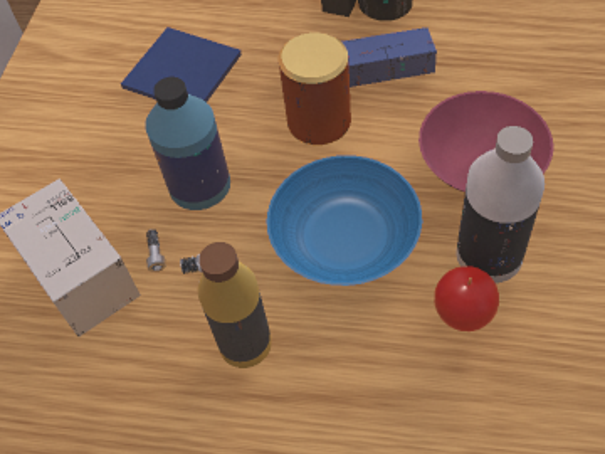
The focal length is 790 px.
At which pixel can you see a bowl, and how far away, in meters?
(476, 133), 0.885 meters

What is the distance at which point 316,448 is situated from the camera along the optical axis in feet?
2.335

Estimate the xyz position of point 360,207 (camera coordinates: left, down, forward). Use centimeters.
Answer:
(-6.2, -2.1, 84.2)

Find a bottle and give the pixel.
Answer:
(501, 205)

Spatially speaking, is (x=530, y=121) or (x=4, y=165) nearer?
(x=530, y=121)

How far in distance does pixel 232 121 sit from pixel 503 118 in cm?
31.3

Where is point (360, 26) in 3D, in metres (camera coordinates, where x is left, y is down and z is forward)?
(-0.074, -0.257, 0.999)

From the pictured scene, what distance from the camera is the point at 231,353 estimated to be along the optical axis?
0.734 metres

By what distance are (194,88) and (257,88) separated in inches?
2.97

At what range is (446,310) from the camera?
0.728 m

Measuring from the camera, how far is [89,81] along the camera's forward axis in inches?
38.55

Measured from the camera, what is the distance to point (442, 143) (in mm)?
874

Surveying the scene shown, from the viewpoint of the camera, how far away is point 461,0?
1.012 m

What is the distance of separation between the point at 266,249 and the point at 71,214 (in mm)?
194

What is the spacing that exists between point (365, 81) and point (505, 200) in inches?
12.67

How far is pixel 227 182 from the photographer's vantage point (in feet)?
2.833

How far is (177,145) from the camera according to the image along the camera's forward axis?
0.771 m

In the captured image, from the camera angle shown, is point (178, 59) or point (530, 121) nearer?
point (530, 121)
